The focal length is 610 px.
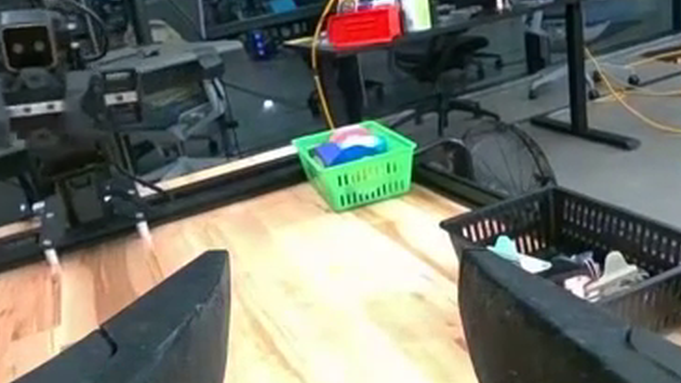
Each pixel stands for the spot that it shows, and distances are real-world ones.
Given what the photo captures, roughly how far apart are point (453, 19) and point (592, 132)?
3.734 ft

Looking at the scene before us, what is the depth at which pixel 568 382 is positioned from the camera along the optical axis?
7.5 centimetres

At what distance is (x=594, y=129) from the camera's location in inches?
136.80

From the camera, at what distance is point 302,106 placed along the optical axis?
3376 millimetres

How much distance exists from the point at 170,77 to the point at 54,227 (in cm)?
26.2

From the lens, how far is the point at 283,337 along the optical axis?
0.461 metres

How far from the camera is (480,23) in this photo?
2.835m

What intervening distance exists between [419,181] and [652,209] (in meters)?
2.141

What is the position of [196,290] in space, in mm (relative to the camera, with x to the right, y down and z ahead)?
(-21, 14, 86)

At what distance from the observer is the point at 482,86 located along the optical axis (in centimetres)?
446.4

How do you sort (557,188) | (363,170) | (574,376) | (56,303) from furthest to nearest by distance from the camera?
(363,170) → (56,303) → (557,188) → (574,376)

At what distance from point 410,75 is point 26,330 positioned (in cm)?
327.2

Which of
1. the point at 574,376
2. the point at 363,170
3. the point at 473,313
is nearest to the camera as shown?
the point at 574,376

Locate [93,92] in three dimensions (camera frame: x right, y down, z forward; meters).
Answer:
(-0.219, -0.088, 0.517)

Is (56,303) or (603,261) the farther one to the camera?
(56,303)

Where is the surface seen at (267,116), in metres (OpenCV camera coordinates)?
(-0.415, -0.421, 3.334)

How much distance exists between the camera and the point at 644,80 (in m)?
4.115

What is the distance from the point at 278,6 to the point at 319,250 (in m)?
3.149

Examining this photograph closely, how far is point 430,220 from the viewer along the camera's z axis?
0.620 m

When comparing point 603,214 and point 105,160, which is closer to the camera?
point 603,214

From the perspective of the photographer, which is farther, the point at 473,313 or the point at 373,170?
the point at 373,170

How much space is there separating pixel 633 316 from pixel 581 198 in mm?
135

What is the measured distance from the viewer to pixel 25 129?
517mm
